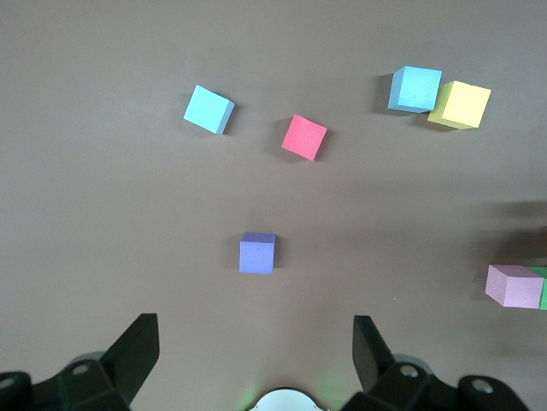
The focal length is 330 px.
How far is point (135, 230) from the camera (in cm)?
66.1
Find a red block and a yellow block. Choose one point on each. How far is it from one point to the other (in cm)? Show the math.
Red block: pixel (305, 138), depth ≈ 55.2 cm
Yellow block: pixel (461, 104), depth ≈ 53.2 cm
Offset in the image plane ≈ 25.6 cm
Depth offset = 55.2 − 53.2 = 2.0 cm
Straight-line distance = √(offset in the image plane² + depth offset²) = √(25.6² + 2.0²) = 25.7 cm
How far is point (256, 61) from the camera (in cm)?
58.9
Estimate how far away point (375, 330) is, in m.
0.13
